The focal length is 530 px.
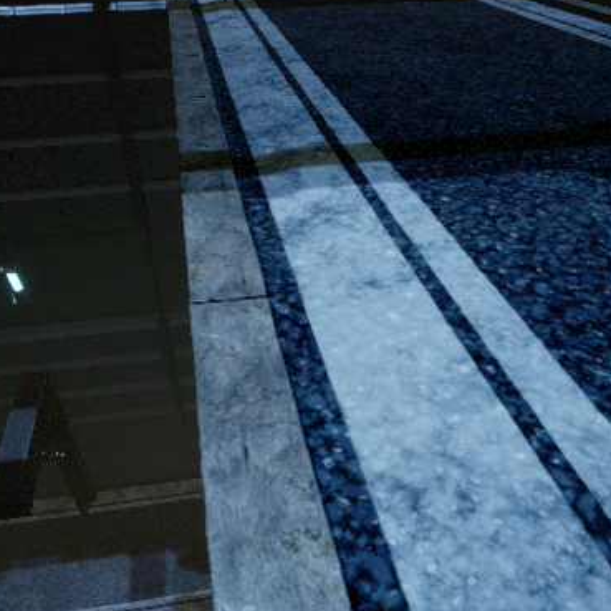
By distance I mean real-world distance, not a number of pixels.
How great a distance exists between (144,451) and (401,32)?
12342 millimetres

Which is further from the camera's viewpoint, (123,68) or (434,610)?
(123,68)

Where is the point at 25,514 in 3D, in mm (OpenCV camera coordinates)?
(-5309, 3962, 9306)

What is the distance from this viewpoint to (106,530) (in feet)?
45.2

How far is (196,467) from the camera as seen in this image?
15282 mm

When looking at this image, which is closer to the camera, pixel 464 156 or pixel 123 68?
pixel 464 156

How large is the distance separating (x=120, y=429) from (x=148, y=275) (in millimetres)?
4708

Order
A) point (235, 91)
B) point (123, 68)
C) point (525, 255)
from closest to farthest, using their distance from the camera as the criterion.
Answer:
point (525, 255) < point (235, 91) < point (123, 68)

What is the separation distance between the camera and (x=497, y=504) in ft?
4.10

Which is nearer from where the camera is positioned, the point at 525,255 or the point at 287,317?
the point at 287,317

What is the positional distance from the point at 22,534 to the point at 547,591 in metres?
16.1

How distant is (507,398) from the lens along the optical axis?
1550 millimetres

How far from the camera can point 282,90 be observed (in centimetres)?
411

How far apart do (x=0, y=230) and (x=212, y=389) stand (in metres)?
10.2

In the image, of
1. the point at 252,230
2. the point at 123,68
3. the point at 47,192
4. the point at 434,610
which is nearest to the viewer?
the point at 434,610

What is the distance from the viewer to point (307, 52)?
509cm

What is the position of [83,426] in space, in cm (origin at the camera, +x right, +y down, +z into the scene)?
(-577, 317, 1314)

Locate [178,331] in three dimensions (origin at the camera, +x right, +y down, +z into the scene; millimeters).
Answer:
(-2959, 660, 12092)

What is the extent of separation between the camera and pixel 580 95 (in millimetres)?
4036

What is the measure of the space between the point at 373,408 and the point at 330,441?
0.59 feet

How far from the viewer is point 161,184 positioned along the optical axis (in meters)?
10.2

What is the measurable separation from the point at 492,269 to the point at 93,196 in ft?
30.6

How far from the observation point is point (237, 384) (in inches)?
60.1
